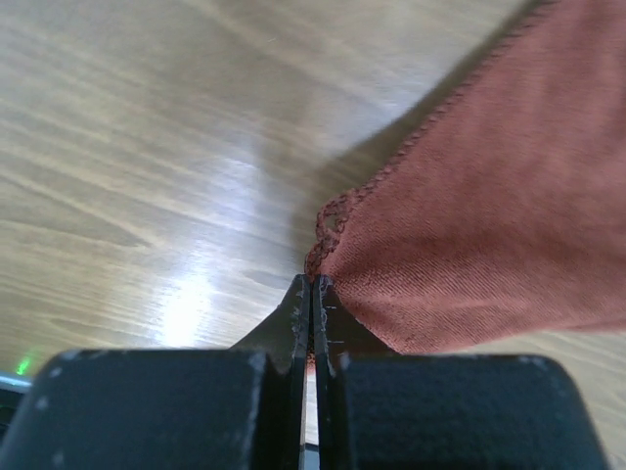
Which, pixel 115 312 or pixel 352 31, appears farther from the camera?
pixel 115 312

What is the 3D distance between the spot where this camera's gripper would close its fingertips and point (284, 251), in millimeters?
48

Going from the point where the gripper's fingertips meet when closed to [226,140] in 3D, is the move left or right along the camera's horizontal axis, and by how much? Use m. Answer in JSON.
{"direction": "left", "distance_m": 0.036}

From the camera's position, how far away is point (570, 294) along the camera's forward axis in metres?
0.194

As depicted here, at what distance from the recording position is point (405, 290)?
168 mm

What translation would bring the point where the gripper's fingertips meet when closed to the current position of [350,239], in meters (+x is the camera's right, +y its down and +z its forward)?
(0.017, -0.016, 0.016)

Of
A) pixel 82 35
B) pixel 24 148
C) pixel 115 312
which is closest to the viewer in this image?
pixel 82 35

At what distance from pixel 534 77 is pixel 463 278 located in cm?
9.0

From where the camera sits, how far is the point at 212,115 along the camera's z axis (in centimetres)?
15.8

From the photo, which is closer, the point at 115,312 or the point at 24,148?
the point at 24,148

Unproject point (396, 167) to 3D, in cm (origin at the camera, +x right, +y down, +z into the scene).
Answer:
(3.6, -2.9, 16.7)

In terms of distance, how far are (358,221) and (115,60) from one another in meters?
0.115

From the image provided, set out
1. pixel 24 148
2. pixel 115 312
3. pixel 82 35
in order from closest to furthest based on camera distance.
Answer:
pixel 82 35, pixel 24 148, pixel 115 312

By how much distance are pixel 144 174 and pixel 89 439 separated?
0.158 metres

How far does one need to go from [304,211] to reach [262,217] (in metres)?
0.021

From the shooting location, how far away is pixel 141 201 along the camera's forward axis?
0.177m

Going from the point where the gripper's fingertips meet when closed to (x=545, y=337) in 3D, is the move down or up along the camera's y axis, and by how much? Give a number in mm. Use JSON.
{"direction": "down", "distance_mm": 46}

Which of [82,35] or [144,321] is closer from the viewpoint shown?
[82,35]

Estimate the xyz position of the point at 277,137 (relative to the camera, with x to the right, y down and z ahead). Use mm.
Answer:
(-16, -42, 164)

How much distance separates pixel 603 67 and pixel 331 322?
158 mm

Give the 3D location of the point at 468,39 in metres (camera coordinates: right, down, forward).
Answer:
(0.060, -0.076, 0.148)

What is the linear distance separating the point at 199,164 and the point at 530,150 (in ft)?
0.489

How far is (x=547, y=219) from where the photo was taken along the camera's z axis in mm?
184

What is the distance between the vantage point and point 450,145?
0.546ft

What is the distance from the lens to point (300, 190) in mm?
178

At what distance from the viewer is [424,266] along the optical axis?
170 mm

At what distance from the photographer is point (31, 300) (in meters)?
0.203
